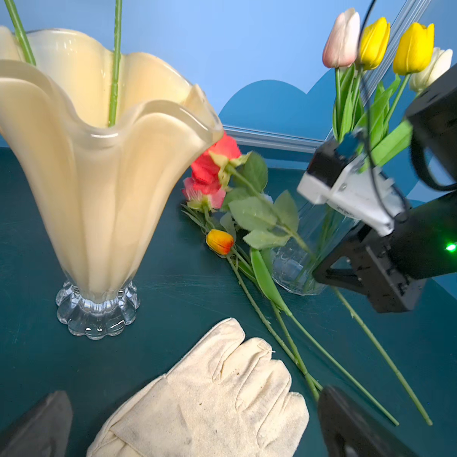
Prompt: Would the fingertips undershoot the level of the orange tulip at (218, 238) were the gripper moved 0.14 m forward along its axis? Return JSON.
Response: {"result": true}

Prompt: would the gripper's fingertips end up beyond the glove at (221, 406) after going 0.13 m forward? Return JSON.
Response: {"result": true}

Prompt: The glove at (221, 406) stays where it is. Does the orange tulip at (218, 238) need to move up or down in the image to get there? Return JSON.
Response: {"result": "down"}

Prompt: If the robot picked up the glove at (221, 406), would it need to carry it left or right to reach the green stem at (422, 410)? Return JSON.
Response: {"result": "right"}

Prompt: Which direction, right or left, gets the green stem at (422, 410) over to the orange tulip at (218, 238)? Return JSON.
Response: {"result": "left"}

Prompt: gripper needs to back off from the green stem at (422, 410) — up or down in the frame? Return JSON.
Response: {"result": "up"}

